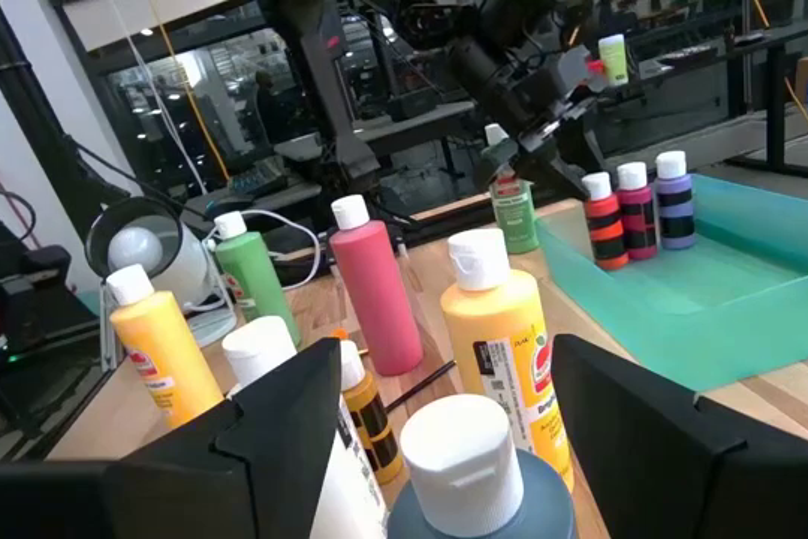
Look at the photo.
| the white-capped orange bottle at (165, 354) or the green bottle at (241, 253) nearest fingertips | white-capped orange bottle |
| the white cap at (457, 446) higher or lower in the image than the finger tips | lower |
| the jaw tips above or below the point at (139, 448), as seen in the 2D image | above |
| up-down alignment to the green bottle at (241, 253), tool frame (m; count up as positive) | -0.105 |
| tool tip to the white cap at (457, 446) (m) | 0.031 |
